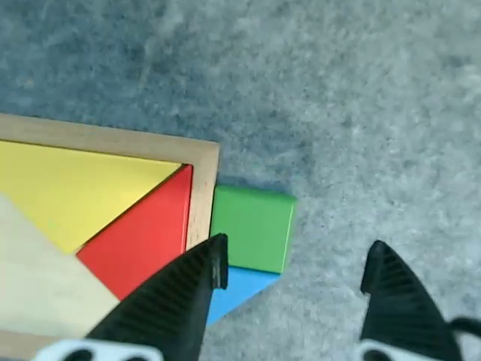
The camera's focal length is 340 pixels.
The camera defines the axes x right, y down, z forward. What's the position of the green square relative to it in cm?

(0.2, 1.6, 14.6)

